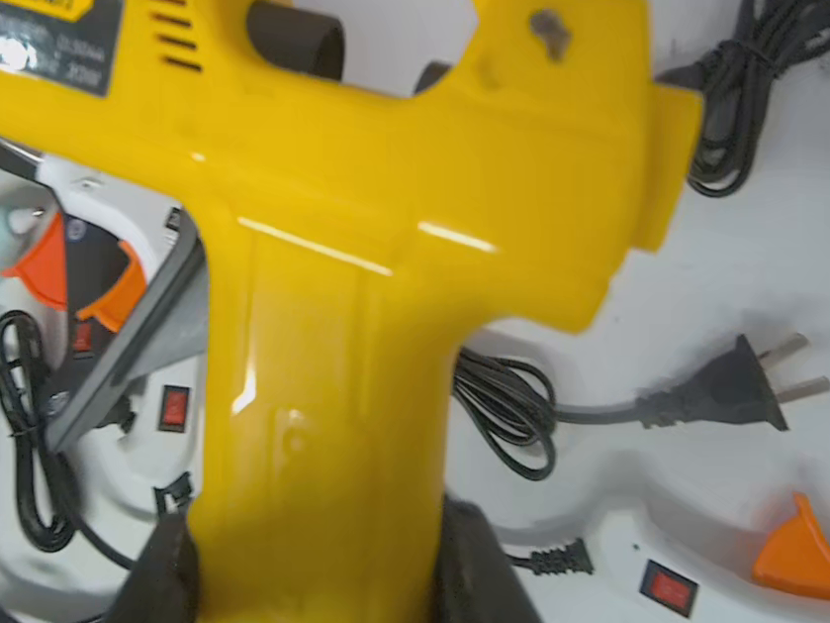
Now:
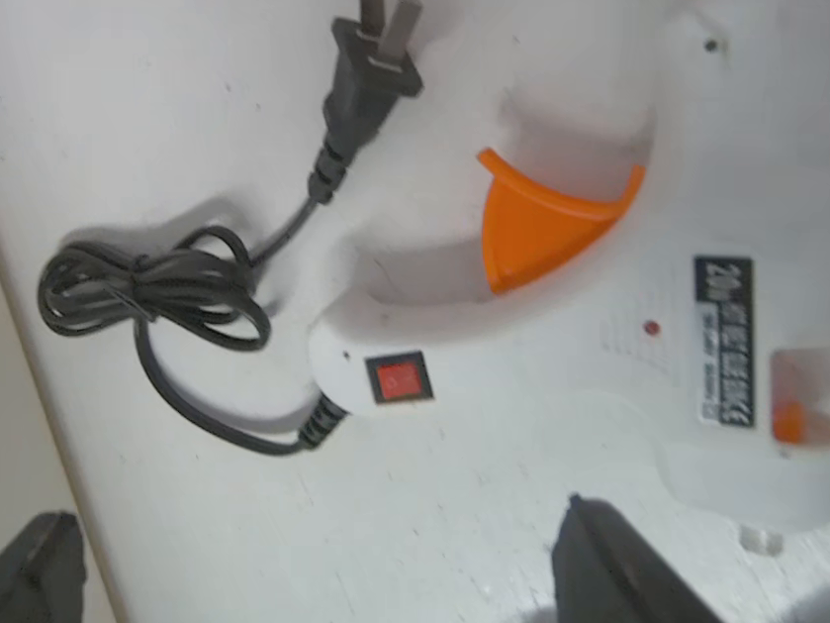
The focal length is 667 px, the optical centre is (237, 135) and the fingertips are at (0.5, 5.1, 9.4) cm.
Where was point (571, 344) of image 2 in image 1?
out of view
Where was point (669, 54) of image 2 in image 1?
out of view
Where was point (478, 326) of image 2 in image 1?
[751, 598]
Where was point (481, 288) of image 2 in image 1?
[743, 569]
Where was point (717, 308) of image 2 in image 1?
out of view
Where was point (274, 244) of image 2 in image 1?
[580, 415]
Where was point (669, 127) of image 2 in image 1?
out of view
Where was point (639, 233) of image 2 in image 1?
out of view
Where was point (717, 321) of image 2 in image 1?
out of view
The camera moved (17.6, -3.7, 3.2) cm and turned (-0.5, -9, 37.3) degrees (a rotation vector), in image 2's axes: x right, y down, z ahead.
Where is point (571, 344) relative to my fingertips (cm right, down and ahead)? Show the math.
Match in image 1: out of view, so can't triangulate
Depth ≈ 14.1 cm
Right of the camera ≈ 7.1 cm
Down from the camera ≈ 4.1 cm
From the fingertips = (right, down, depth) - fingertips = (7.1, 4.1, 14.1) - (0.5, 5.1, 9.4) = (6.6, -1.0, 4.7) cm
Between the fingers? no
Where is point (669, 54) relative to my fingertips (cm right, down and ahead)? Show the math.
Match in image 1: out of view, so can't triangulate
Depth ≈ 12.6 cm
Right of the camera = (x - centre x) × depth / focal length = (669 - 237) × 12.6 / 667 = 8.2 cm
Down from the camera = (y - centre y) × depth / focal length = (54 - 135) × 12.6 / 667 = -1.5 cm
From the fingertips = (right, down, depth) - fingertips = (8.2, -1.5, 12.6) - (0.5, 5.1, 9.4) = (7.7, -6.6, 3.2) cm
Between the fingers? no
